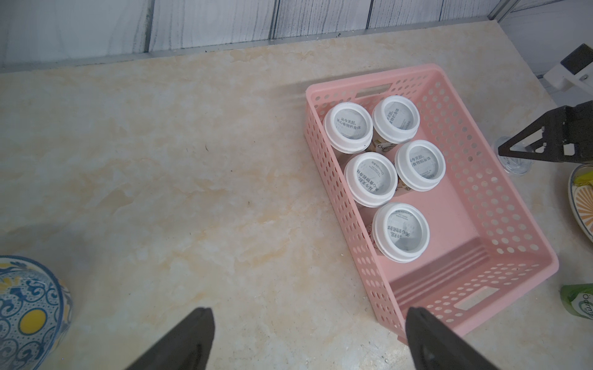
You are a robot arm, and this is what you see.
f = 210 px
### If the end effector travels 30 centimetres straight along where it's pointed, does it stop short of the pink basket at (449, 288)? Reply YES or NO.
NO

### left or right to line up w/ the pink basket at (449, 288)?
Right

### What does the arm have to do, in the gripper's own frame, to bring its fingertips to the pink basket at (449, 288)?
22.2 centimetres to the right, 17.3 centimetres down, 15.6 centimetres forward

